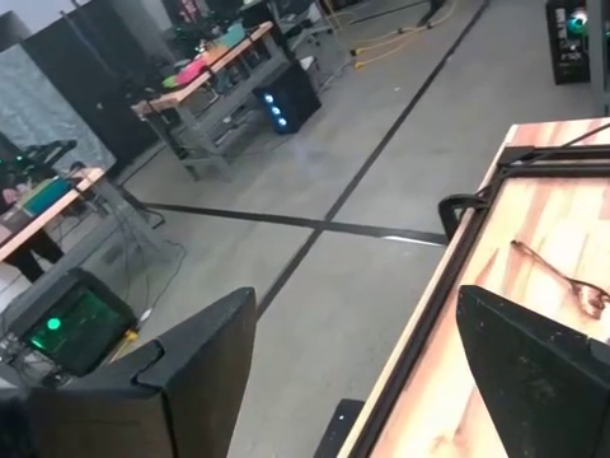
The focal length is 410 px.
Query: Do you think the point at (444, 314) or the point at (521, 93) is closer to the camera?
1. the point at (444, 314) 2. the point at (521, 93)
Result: 1
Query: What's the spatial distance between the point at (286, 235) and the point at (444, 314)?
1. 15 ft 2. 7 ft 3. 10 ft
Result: 2
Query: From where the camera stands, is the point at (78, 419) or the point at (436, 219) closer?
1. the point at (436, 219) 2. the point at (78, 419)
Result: 2
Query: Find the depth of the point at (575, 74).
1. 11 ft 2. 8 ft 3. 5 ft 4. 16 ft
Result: 2
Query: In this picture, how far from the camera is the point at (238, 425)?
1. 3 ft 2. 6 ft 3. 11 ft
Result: 2
